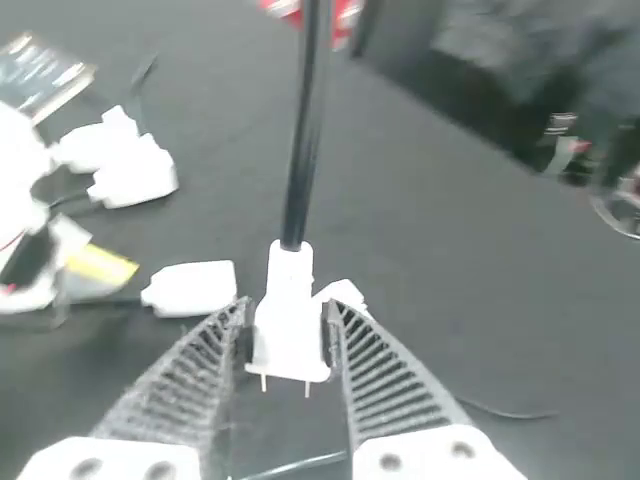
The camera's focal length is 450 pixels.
> Identify the one closer to the camera: the point at x=426, y=268 or the outlet socket seen at x=191, y=286.
a) the point at x=426, y=268
b) the outlet socket seen at x=191, y=286
b)
> As seen in the photo, which lies farther from the camera: the point at x=589, y=419 or the point at x=94, y=22?
a) the point at x=589, y=419
b) the point at x=94, y=22
b)
> What's the z-distance of the point at x=130, y=316 from the camera?
a) 0.300 meters
b) 0.147 meters
a)
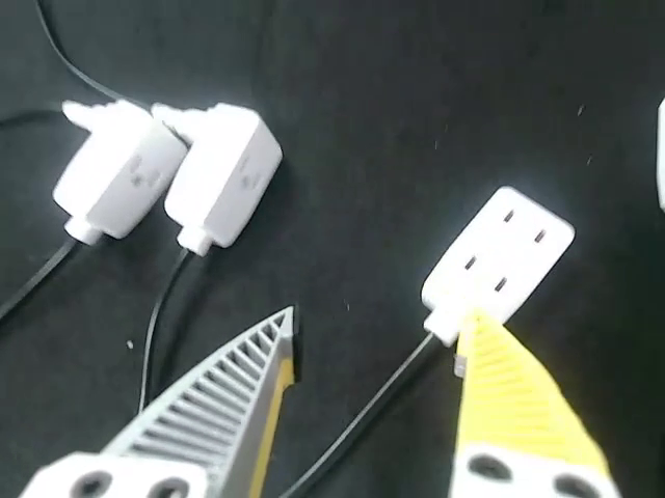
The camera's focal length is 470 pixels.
> Identify the one closer to the camera: the socket seen at x=499, y=259 or the point at x=120, y=181.
a) the point at x=120, y=181
b) the socket seen at x=499, y=259
b)
> As seen in the photo, which lies farther from the camera: the point at x=204, y=438 or the point at x=448, y=355?
a) the point at x=204, y=438
b) the point at x=448, y=355
b)
> What's the z-distance of the point at x=422, y=204 from the camera?
a) 0.099 meters
b) 0.190 meters
c) 0.366 meters
b)
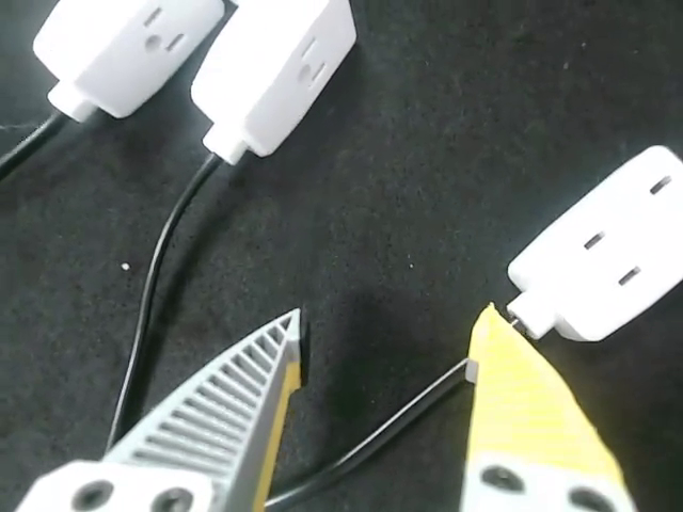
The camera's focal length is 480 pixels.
> Identify the one closer to the camera: the white socket seen at x=615, y=261 or the point at x=177, y=170.
a) the white socket seen at x=615, y=261
b) the point at x=177, y=170
a)
> As seen in the photo, which lies farther from the camera: the point at x=37, y=253 or the point at x=116, y=461?
a) the point at x=116, y=461
b) the point at x=37, y=253
b)
> What's the z-distance of the point at x=34, y=60 from the camera?
a) 0.050 meters
b) 0.161 meters
c) 0.089 meters
d) 0.290 meters
b)
